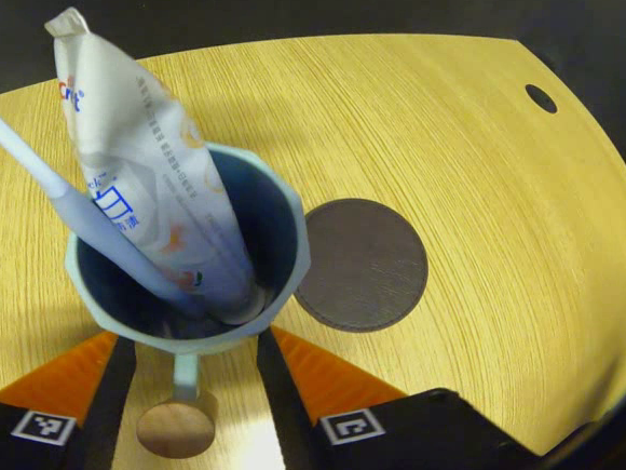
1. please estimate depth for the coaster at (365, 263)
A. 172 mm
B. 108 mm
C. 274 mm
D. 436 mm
C
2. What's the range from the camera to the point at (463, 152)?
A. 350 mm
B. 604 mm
A
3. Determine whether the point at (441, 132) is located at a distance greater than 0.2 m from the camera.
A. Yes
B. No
A
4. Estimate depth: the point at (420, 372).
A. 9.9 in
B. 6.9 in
A
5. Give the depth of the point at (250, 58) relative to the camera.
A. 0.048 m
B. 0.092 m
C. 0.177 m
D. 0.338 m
D
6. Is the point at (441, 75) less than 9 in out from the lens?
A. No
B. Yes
A
